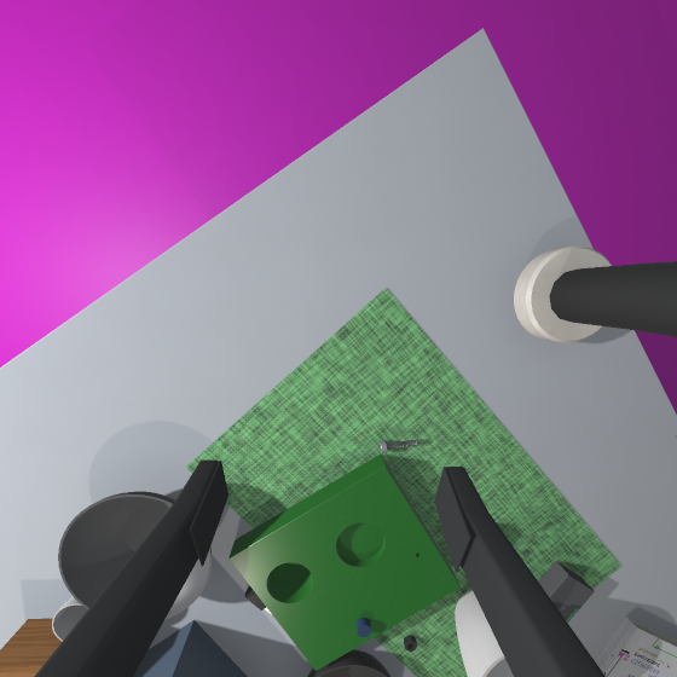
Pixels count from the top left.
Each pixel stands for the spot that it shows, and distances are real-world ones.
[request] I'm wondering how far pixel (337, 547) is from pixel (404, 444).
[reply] ~124 mm.
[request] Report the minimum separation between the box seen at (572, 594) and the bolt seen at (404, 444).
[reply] ~224 mm.
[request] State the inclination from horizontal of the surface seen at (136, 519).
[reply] ~2 degrees.
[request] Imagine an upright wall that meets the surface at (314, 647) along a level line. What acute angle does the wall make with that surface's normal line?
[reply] ~0 degrees.
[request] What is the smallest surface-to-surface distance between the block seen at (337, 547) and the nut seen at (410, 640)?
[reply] ~48 mm.
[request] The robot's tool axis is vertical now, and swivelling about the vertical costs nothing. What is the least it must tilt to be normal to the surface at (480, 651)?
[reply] ~87 degrees.
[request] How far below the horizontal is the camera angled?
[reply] ~81 degrees.
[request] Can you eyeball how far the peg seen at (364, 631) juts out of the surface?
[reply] ~7 mm.
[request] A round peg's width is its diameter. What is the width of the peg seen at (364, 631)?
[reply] ~14 mm.
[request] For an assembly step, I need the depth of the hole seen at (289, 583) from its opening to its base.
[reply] ~21 mm.
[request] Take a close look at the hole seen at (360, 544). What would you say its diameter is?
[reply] ~49 mm.
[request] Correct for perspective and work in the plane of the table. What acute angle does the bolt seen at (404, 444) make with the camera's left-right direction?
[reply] ~6 degrees.
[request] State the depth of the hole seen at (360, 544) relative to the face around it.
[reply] ~7 mm.
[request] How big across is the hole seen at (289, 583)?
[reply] ~46 mm.
